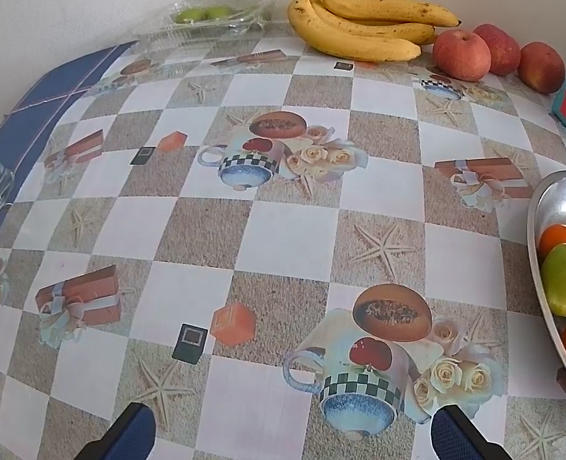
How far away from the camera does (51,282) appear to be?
0.804 ft

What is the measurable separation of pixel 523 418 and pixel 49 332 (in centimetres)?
36.7

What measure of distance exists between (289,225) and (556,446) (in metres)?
0.26

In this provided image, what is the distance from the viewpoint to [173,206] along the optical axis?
0.885 feet

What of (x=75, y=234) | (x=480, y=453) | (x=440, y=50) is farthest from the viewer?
(x=440, y=50)

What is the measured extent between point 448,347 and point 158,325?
0.20m

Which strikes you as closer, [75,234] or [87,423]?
[87,423]

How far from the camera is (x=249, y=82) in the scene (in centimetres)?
35.5

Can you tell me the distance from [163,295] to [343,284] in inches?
4.98

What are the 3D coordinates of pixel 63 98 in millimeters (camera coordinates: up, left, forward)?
(243, 357, 440)

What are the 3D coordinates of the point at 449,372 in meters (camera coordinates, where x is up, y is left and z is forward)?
(-0.085, -0.106, 0.177)

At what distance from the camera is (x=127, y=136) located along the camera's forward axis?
33.5 centimetres

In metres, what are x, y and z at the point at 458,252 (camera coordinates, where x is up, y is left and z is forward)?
(-0.011, -0.129, 0.224)

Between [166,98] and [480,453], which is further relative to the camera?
[166,98]

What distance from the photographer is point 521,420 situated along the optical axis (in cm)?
15.2

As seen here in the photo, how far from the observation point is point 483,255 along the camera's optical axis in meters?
0.22

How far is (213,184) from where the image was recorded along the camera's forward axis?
27.7 cm

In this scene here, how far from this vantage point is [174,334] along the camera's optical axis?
0.21 m

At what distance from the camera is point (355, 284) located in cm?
21.7

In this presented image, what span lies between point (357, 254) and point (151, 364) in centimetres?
16.1

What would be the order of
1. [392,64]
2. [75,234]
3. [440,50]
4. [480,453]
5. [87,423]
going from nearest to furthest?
[480,453]
[87,423]
[75,234]
[440,50]
[392,64]

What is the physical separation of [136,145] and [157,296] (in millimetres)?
182

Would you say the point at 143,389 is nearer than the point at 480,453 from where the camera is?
No
